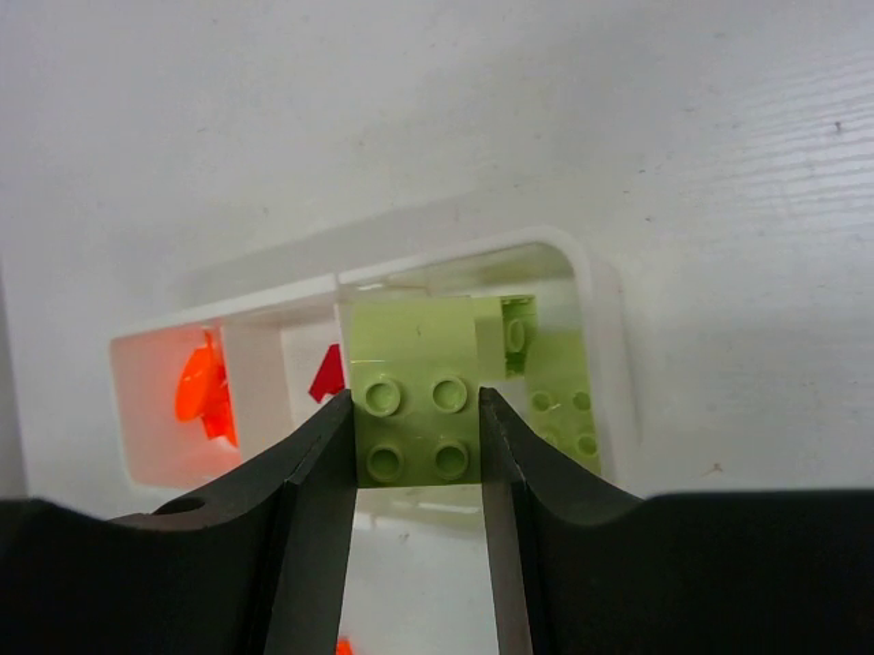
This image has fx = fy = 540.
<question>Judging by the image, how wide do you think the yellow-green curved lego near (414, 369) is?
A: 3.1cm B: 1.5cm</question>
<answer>A</answer>
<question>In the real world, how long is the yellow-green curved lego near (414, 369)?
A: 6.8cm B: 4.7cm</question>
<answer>B</answer>
